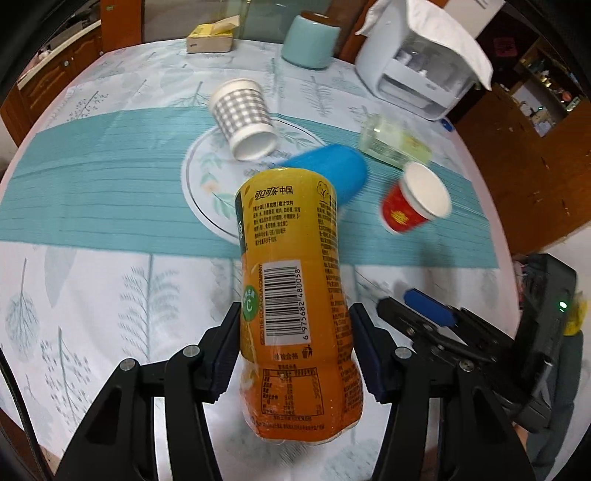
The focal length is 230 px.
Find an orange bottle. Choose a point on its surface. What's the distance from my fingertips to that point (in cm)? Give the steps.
Where the fingertips would meet: at (293, 310), depth: about 13.1 cm
Orange bottle: at (300, 383), depth: about 7.6 cm
Ahead = object depth - fingertip depth = 7.6 - 13.1 = -5.5 cm
Right of the fingertips: about 0.3 cm
Down from the fingertips: about 1.5 cm
Total distance = sqrt(ahead^2 + right^2 + down^2) = sqrt((-5.5)^2 + 0.3^2 + 1.5^2) = 5.7 cm
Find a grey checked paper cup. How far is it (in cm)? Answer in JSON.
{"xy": [239, 109], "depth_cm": 20.2}
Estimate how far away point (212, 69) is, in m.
0.307
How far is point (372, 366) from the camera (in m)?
0.074
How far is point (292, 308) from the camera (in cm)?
8.5
